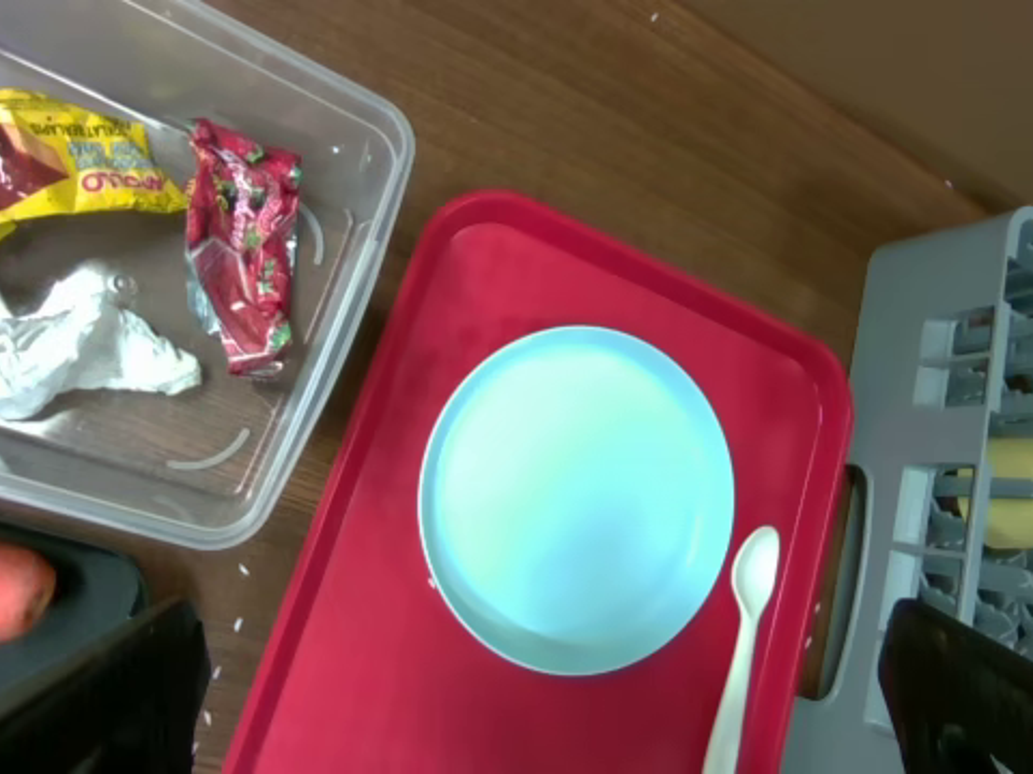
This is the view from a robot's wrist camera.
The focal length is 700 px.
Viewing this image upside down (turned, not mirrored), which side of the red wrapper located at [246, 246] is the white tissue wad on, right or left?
right
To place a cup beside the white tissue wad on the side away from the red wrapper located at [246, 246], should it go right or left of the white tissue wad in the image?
left
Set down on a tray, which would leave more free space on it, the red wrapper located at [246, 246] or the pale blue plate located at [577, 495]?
the red wrapper
